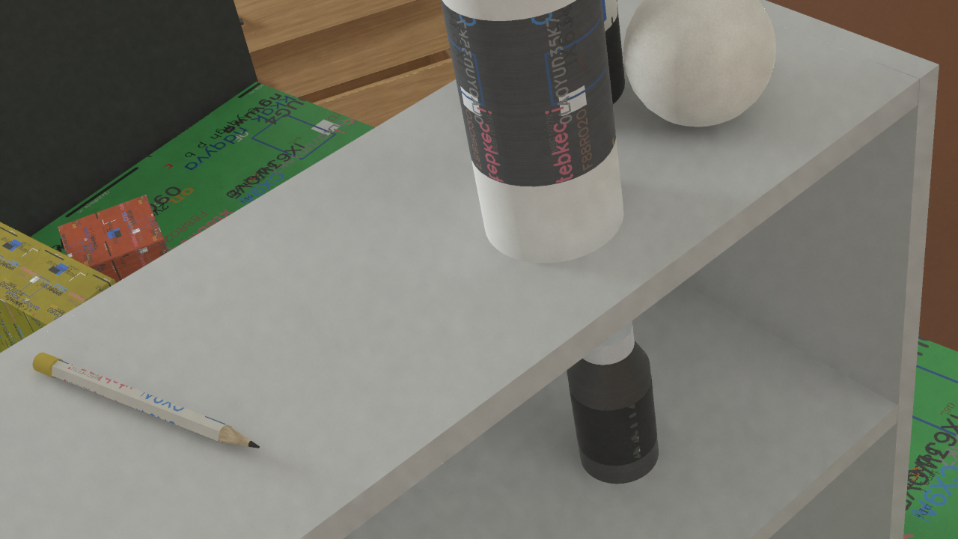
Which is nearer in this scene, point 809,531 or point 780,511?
point 780,511

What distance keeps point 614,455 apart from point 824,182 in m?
0.181

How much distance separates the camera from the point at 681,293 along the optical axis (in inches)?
33.72

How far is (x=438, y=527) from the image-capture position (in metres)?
0.744

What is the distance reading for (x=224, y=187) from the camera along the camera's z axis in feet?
4.669

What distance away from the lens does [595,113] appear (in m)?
0.529

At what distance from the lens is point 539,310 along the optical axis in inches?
21.40

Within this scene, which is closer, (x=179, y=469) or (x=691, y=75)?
(x=179, y=469)

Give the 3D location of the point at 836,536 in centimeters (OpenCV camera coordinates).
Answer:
(23.0, 17.2, 88.1)

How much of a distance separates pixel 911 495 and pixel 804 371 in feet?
0.860

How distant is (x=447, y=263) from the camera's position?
575mm

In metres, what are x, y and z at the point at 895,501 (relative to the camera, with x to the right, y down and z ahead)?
(0.248, 0.139, 0.817)

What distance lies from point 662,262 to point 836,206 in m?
0.196

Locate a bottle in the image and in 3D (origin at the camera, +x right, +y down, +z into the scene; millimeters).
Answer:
(614,410), at (70, 73, 711)

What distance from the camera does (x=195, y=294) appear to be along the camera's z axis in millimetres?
584

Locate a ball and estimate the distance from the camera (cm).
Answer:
(699, 58), 57.5 cm

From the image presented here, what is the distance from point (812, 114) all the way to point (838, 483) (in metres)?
0.317

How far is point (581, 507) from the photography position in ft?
2.426

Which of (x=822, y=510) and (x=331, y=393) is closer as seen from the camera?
(x=331, y=393)
